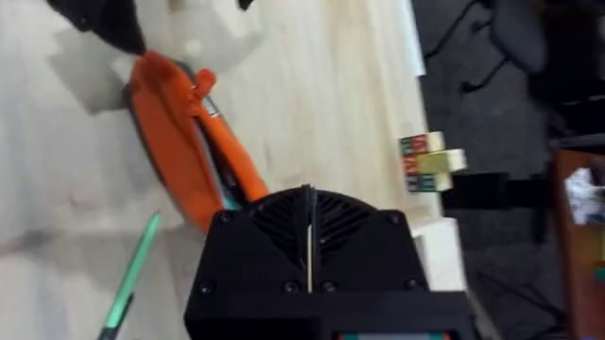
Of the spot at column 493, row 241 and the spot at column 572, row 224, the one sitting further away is the spot at column 493, row 241.
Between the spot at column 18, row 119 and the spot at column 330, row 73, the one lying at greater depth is the spot at column 330, row 73.
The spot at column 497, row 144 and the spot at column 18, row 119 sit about 270 cm from each other.
